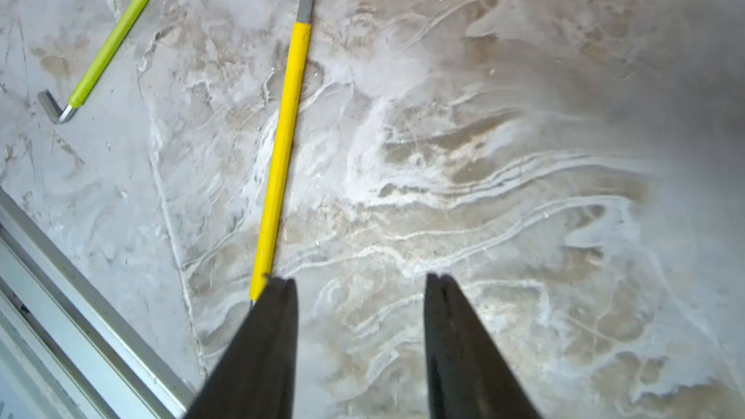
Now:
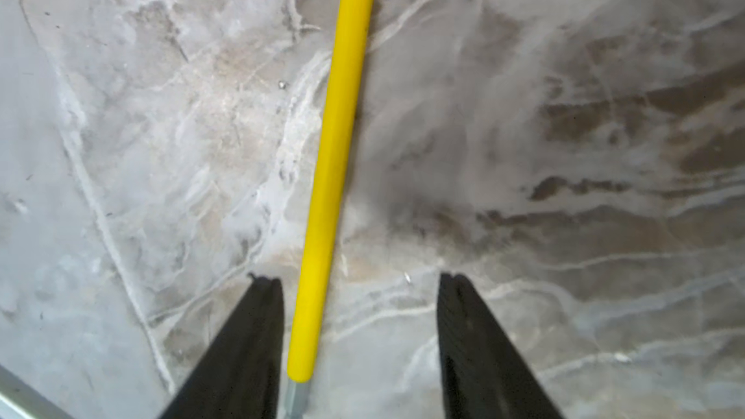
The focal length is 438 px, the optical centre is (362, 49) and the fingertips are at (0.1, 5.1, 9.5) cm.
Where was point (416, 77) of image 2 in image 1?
[322, 126]
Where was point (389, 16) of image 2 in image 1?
[310, 93]
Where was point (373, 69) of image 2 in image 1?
[301, 120]
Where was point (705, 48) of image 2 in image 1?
[459, 114]
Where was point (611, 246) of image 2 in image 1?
[420, 225]
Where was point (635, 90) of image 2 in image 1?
[427, 135]
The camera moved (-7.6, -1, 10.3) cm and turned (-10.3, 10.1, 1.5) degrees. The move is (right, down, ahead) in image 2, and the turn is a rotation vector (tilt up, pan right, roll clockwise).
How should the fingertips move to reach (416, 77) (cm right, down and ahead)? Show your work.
In image 1: (322, 126)
Lens distortion: small
With the camera's turn undone = (322, 126) rotated by (10.3, -10.1, -1.5) degrees = (244, 50)
Shift in x = 244 - 416 = -172 px
Pixels from centre = 244 - 362 = -118 px
Depth = (focal length · move right - pixels from centre · move ahead) / shift = (438 · (-7.6) - (-118) · 10.3) / (-172) = (-3328.8 - (-1215.4)) / (-172) = -2113.4 / (-172) = 12.3 cm
Right of the camera = (x - centre x) · depth / focal length = (416 - 362) · 12.3 / 438 = 1.5 cm
Down from the camera = (y - centre y) · depth / focal length = (77 - 49) · 12.3 / 438 = 0.8 cm
Offset = (right, down, depth) - fingertips = (1.5, 0.8, 12.3) - (0.1, 5.1, 9.5) = (1.4, -4.3, 2.8) cm
Would closing now pinch that exact spot? no
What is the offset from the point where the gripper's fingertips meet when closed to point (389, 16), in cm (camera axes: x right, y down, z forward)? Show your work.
In image 1: (310, 93)
Lens distortion: small
With the camera's turn undone = (310, 93) rotated by (10.3, -10.1, -1.5) degrees = (229, 16)
Shift in x = 229 - 389 = -160 px
Pixels from centre = 229 - 362 = -133 px
Depth = (focal length · move right - pixels from centre · move ahead) / shift = (438 · (-7.6) - (-133) · 10.3) / (-160) = (-3328.8 - (-1369.9)) / (-160) = -1958.9 / (-160) = 12.2 cm
Right of the camera = (x - centre x) · depth / focal length = (389 - 362) · 12.2 / 438 = 0.8 cm
Down from the camera = (y - centre y) · depth / focal length = (16 - 49) · 12.2 / 438 = -0.9 cm
Offset = (right, down, depth) - fingertips = (0.8, -0.9, 12.2) - (0.1, 5.1, 9.5) = (0.7, -6.0, 2.7) cm
Would closing now pinch that exact spot? no
